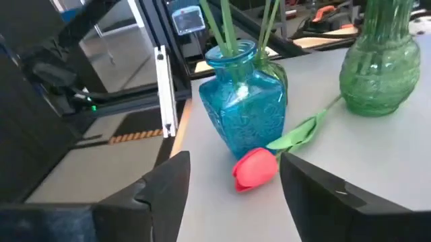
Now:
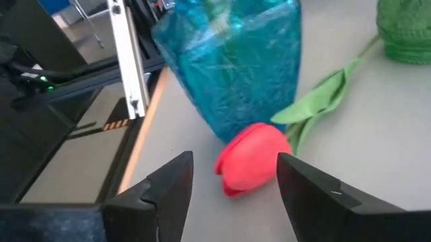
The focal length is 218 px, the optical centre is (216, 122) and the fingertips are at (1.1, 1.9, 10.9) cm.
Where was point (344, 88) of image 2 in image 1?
[315, 129]
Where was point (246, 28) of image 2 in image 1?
[256, 97]
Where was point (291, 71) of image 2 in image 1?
[279, 119]
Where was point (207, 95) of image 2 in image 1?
[231, 131]
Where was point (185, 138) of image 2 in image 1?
[207, 152]
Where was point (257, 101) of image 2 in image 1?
[259, 135]
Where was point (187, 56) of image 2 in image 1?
[224, 111]
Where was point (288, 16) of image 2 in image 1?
[278, 93]
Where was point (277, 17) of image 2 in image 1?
[273, 93]
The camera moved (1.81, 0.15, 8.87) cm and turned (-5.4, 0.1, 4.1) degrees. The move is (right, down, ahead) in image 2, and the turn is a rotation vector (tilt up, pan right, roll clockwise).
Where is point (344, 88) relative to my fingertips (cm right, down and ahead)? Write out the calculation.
In image 1: (315, 129)
Lens distortion: small
With the camera's turn undone = (315, 129) rotated by (5.4, -0.1, -4.1) degrees = (314, 101)
Shift in x = 314 - 344 = -30 px
Pixels from centre = 314 - 216 = 98 px
Depth = (focal length * move right - pixels from centre * move ahead) / shift = (218 * 1.81 - 98 * 8.87) / (-30) = (394.58 - 869.26) / (-30) = -474.68 / (-30) = 15.8 cm
Right of the camera = (x - centre x) * depth / focal length = (344 - 216) * 15.8 / 218 = 9.3 cm
Down from the camera = (y - centre y) * depth / focal length = (88 - 122) * 15.8 / 218 = -2.5 cm
Offset = (right, down, depth) - fingertips = (9.3, -2.5, 15.8) - (1.1, 1.9, 10.9) = (8.2, -4.4, 4.9) cm
Between the fingers? no
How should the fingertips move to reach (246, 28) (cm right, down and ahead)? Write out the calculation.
In image 1: (256, 97)
Lens distortion: small
With the camera's turn undone = (256, 97) rotated by (5.4, -0.1, -4.1) degrees = (254, 73)
Shift in y = 73 - 28 = 45 px
Pixels from centre = 73 - 122 = -49 px
Depth = (focal length * move down - pixels from centre * move ahead) / shift = (218 * 0.15 - (-49) * 8.87) / 45 = (32.7 - (-434.63)) / 45 = 467.33 / 45 = 10.4 cm
Right of the camera = (x - centre x) * depth / focal length = (246 - 216) * 10.4 / 218 = 1.4 cm
Down from the camera = (y - centre y) * depth / focal length = (28 - 122) * 10.4 / 218 = -4.5 cm
Offset = (right, down, depth) - fingertips = (1.4, -4.5, 10.4) - (1.1, 1.9, 10.9) = (0.3, -6.4, -0.5) cm
Between the fingers? no
